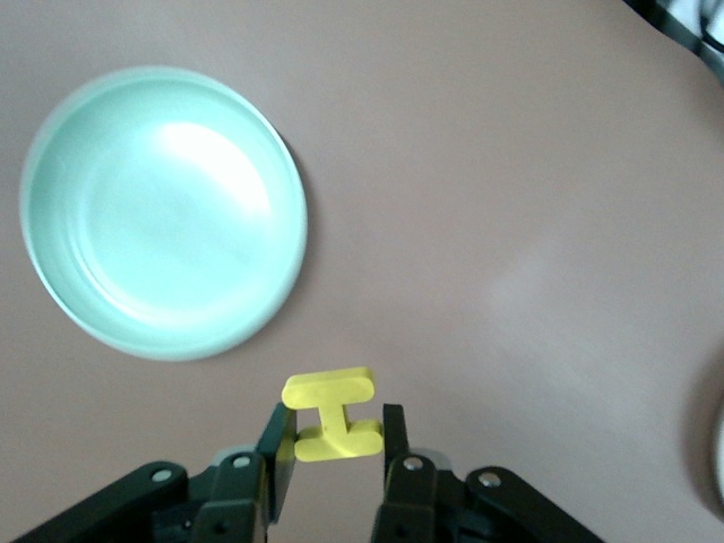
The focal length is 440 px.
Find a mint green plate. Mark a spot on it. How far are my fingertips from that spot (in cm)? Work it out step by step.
Where the fingertips would meet: at (338, 442), depth ≈ 16.4 cm
Mint green plate: at (164, 209), depth ≈ 32.6 cm
Forward = object depth - fingertip depth = 32.6 - 16.4 = 16.2 cm
Right of the fingertips ≈ -14.0 cm
Down from the fingertips ≈ -11.2 cm
Distance = √(forward² + right² + down²) = √(16.2² + (-14.0)² + (-11.2)²) = 24.2 cm
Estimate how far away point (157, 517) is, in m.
0.102
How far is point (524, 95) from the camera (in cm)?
32.2
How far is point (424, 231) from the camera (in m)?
0.331
